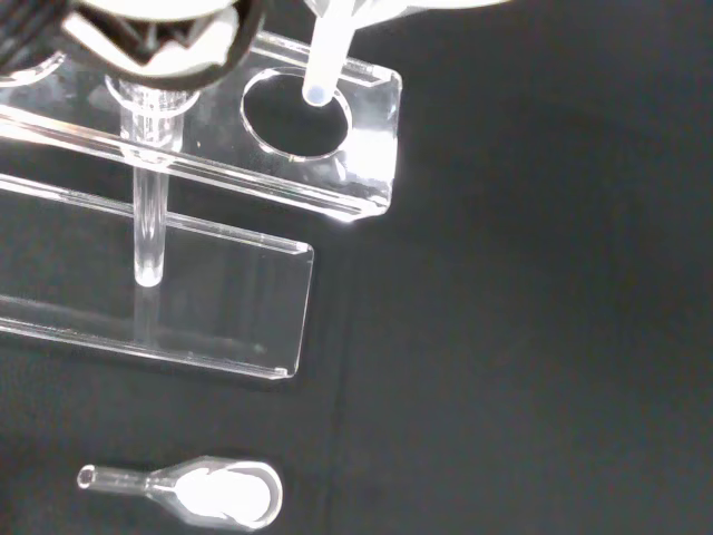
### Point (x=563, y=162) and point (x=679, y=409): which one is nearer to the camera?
Point (x=679, y=409).

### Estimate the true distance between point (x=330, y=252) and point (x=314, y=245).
1.2 centimetres.

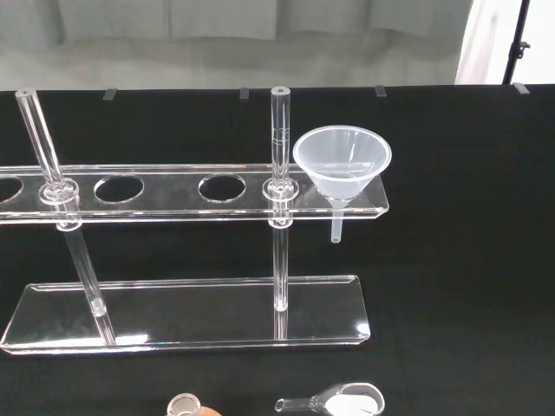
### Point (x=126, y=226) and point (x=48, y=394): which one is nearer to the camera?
Point (x=48, y=394).

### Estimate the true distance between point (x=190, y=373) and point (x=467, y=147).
60.0 centimetres.

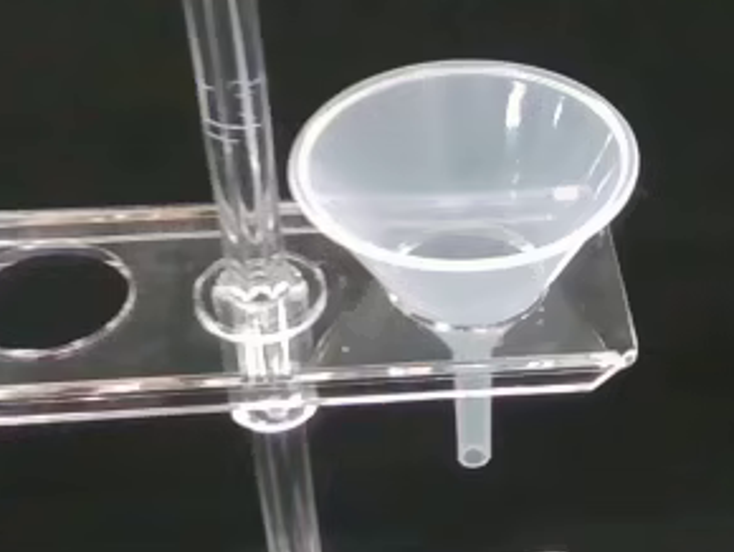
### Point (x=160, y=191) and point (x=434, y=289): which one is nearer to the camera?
Point (x=434, y=289).

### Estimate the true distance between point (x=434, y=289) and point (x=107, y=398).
8.7 centimetres.

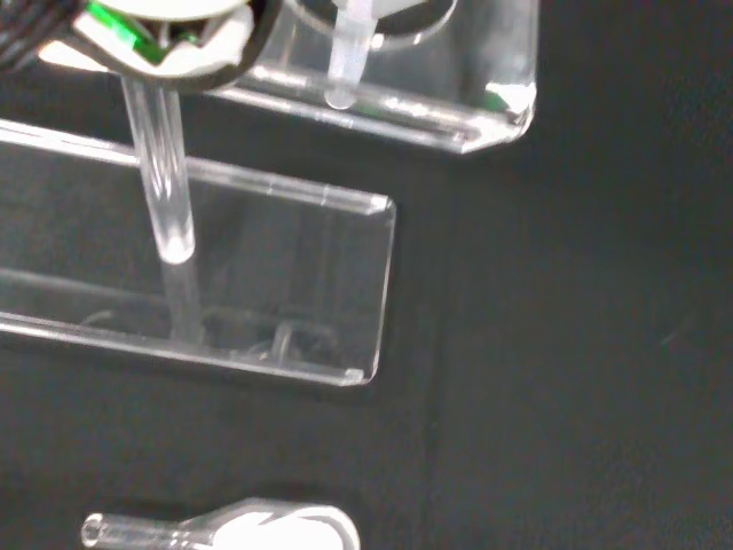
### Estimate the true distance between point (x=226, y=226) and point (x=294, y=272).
4.1 centimetres.

